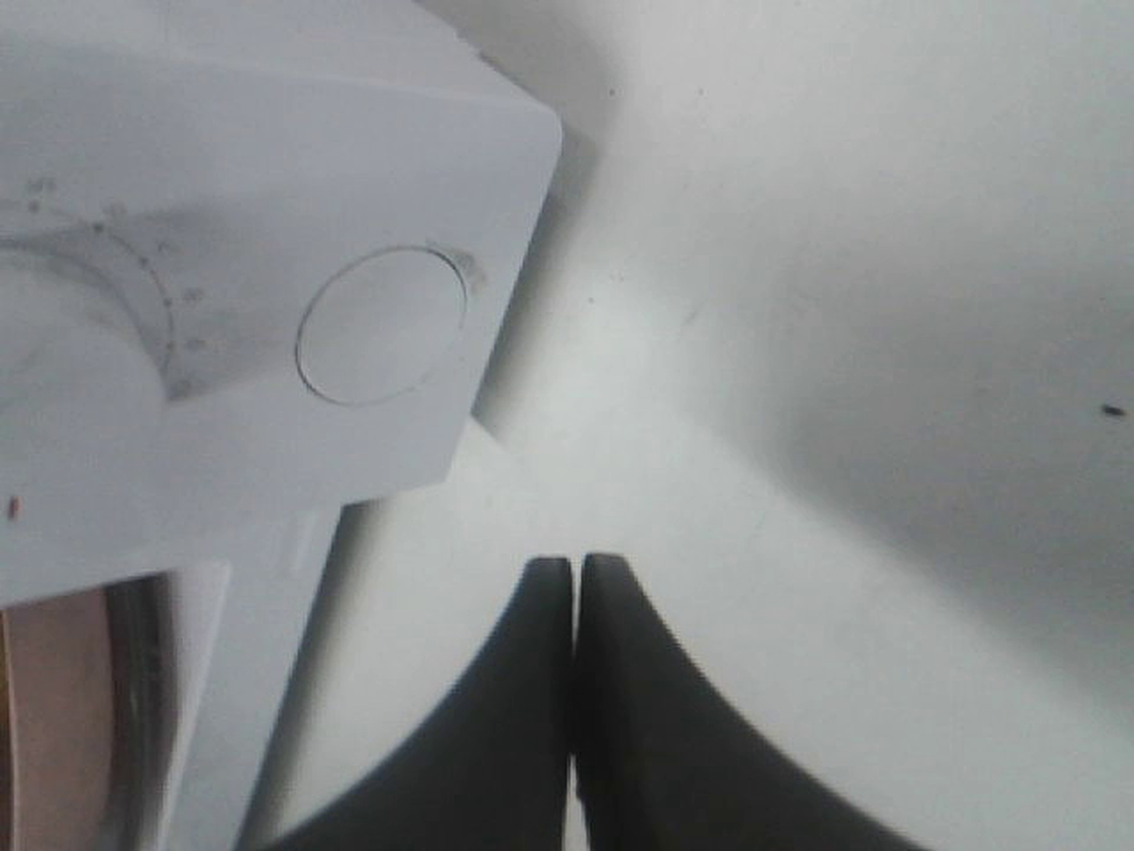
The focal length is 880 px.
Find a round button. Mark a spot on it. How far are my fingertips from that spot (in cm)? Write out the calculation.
Where the fingertips would meet: pixel (569, 621), depth ≈ 12.0 cm
Round button: pixel (383, 323), depth ≈ 16.5 cm
Ahead = object depth - fingertip depth = 16.5 - 12.0 = 4.5 cm
Right of the fingertips ≈ -3.5 cm
Down from the fingertips ≈ -4.4 cm
Distance = √(ahead² + right² + down²) = √(4.5² + (-3.5)² + (-4.4)²) = 7.2 cm
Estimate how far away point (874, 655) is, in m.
0.148
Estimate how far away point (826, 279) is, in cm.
14.8
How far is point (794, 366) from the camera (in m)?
0.154
